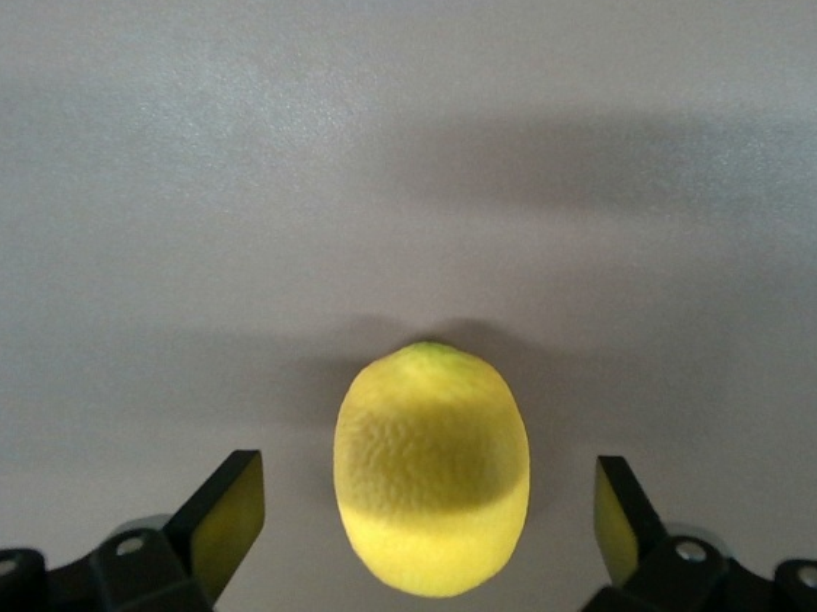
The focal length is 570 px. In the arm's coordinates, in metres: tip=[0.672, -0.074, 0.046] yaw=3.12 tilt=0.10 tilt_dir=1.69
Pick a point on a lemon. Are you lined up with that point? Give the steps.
Lemon: at (432, 468)
Spot straight below the gripper: (430, 482)
Offset right in the picture ≈ 0.001 m
Offset up in the picture ≈ 0.008 m
Picture right, in the arm's axes = (cos(yaw), sin(yaw)) = (cos(3.12), sin(3.12)) = (-1.000, 0.022)
Picture up, in the arm's axes = (-sin(yaw), cos(yaw)) = (-0.022, -1.000)
Move = offset right × picture right + offset up × picture up = 0.001 × (-1.000, 0.022) + 0.008 × (-0.022, -1.000) = (-0.001, -0.008) m
Target = tip + move = (0.672, -0.074) + (-0.001, -0.008) = (0.671, -0.082) m
Distance to move = √((-0.001)² + (-0.008)²) = 0.008 m
Lined up (within 0.02 m)? 0.008 < 0.02, so yes
